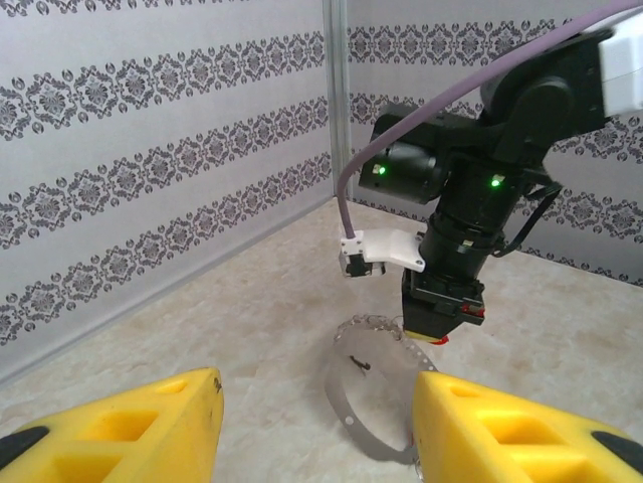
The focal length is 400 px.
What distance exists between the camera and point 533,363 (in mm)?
511

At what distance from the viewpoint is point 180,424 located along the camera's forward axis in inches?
2.68

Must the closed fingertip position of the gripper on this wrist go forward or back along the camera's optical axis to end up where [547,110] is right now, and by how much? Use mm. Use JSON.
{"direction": "forward", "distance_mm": 154}

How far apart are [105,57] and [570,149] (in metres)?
0.750

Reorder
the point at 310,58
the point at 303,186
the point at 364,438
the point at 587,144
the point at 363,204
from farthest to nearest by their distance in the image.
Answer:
the point at 363,204, the point at 303,186, the point at 310,58, the point at 587,144, the point at 364,438

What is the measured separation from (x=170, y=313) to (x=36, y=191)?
0.868 feet

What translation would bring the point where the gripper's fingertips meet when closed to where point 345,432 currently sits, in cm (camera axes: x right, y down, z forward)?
(3.4, 18.1, 35.8)

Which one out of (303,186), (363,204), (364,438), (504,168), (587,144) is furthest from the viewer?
(363,204)

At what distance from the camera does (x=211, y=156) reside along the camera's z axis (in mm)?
743

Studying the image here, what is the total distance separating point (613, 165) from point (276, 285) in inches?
23.30

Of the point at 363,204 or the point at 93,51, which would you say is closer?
the point at 93,51

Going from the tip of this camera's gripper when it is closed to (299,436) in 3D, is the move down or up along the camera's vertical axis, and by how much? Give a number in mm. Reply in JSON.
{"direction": "down", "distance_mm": 185}

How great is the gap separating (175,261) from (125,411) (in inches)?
28.11

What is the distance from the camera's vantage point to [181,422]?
0.225ft

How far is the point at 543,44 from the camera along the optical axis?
0.749 feet

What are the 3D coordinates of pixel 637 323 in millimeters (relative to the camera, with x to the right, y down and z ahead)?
(458, 111, 555)

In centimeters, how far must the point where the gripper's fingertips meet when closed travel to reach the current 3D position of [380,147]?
21.6

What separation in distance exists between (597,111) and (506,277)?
46.9 centimetres

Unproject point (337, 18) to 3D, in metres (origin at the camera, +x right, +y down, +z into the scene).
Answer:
(0.048, -0.482, 0.838)

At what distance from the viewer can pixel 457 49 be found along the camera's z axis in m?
0.721

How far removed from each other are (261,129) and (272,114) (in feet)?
0.136

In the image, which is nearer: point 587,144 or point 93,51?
point 93,51

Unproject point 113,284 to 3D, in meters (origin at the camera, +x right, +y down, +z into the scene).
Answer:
(-0.343, 0.067, 0.667)

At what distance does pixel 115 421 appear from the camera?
0.072 m

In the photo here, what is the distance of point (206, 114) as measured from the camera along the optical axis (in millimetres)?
710

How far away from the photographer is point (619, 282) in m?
0.634

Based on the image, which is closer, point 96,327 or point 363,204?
point 96,327
